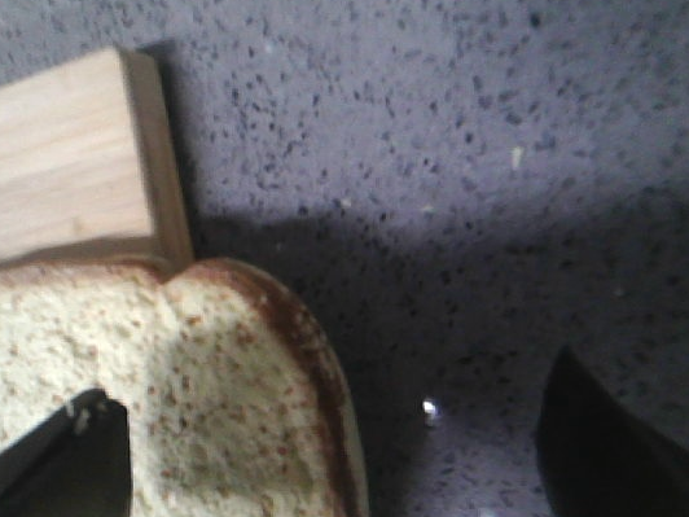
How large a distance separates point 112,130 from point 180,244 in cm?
3.3

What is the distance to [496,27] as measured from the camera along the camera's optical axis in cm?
14.5

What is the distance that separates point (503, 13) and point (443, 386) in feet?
0.28

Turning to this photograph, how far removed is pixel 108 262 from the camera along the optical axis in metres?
0.15

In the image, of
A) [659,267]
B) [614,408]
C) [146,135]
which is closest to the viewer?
[614,408]

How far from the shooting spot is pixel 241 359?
0.433ft

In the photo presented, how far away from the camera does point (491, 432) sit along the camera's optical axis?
149 millimetres

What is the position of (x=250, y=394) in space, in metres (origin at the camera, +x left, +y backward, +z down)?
(0.020, -0.132, 0.028)

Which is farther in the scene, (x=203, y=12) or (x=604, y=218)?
(x=203, y=12)

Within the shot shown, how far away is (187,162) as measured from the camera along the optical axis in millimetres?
171

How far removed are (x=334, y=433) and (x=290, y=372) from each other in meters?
0.01

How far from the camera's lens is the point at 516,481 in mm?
148

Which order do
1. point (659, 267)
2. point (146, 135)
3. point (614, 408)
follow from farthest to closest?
point (146, 135) > point (659, 267) > point (614, 408)

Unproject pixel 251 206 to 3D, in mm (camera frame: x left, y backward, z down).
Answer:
(24, -166, -14)

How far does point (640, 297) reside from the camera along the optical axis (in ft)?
0.45

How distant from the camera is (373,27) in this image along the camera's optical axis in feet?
0.51

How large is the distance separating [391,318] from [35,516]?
0.299 feet

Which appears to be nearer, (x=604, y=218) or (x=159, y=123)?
(x=604, y=218)

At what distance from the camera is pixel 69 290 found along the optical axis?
0.14 meters

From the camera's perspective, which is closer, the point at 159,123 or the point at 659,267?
the point at 659,267

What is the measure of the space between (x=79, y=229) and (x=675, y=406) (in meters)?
0.14

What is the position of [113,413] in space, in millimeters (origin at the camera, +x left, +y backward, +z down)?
(40, -110, 27)
